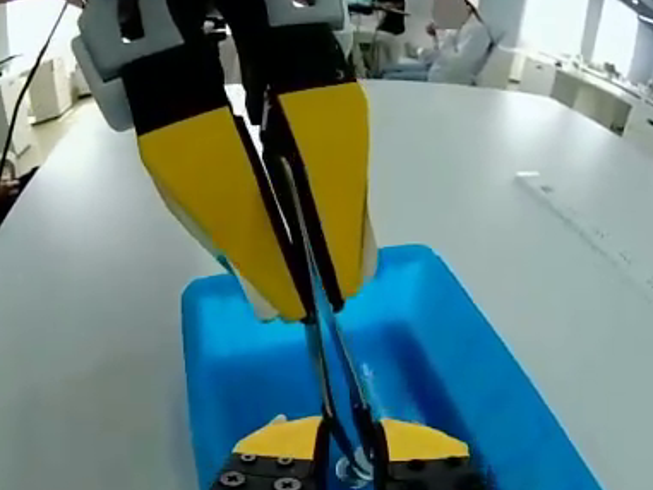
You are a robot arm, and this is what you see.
[request] In this picture, how far from the camera is point x=127, y=43?
(1) 11.3 cm
(2) 6.9 cm
(3) 4.3 cm
(4) 18.4 cm
[reply] (2)
[request] How much distance separates the camera from the container near x=504, y=386?
(1) 17.6 cm
(2) 12.5 cm
[reply] (2)
[request] Say the depth of point x=592, y=96.
(1) 217.0 cm
(2) 103.6 cm
[reply] (1)
[request] Work out how far point x=125, y=446 is from the camera's viewpoint.
(1) 13.4 cm
(2) 7.1 cm
(3) 25.2 cm
[reply] (1)
[request] How far does the container near x=504, y=386 sit from point x=127, y=43?
(1) 3.7 cm
(2) 7.9 cm
(3) 36.2 cm
(4) 17.0 cm
[reply] (4)
[request] Is point x=55, y=295 more remote from the camera than point x=624, y=367?
(1) Yes
(2) No
[reply] (1)
